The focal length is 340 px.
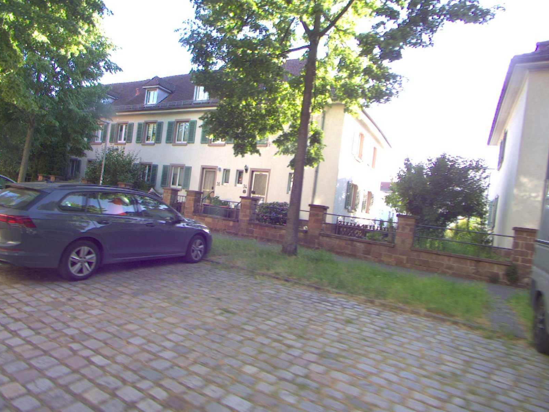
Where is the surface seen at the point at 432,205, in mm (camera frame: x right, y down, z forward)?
(6167, -29, 13645)

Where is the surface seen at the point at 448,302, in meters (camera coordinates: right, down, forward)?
(3.03, 1.63, 6.06)

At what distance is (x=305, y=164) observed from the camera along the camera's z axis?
29.6ft

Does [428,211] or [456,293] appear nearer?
[456,293]

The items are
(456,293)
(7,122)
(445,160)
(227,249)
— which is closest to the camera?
(456,293)

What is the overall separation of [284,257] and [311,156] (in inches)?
139

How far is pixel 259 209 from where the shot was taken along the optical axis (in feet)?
54.8

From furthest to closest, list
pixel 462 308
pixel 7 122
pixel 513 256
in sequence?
pixel 7 122 > pixel 513 256 > pixel 462 308

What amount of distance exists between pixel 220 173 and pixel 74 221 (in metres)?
14.5

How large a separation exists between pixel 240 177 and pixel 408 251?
10777mm

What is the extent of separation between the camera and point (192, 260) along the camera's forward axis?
287 inches

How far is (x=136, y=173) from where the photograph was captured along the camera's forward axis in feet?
64.1

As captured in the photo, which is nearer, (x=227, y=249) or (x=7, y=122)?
(x=227, y=249)

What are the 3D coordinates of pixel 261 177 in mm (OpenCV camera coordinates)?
(-706, -1445, 18112)

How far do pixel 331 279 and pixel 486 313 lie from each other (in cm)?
259

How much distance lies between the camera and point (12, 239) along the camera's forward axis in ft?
14.3

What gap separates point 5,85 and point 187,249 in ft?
17.0

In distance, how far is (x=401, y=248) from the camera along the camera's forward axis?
35.3ft

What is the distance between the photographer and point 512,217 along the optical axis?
10.8 meters

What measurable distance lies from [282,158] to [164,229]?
1151cm

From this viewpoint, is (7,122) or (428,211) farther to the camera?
(7,122)

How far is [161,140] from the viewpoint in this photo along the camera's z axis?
21.7 m

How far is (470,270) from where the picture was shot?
32.3 ft
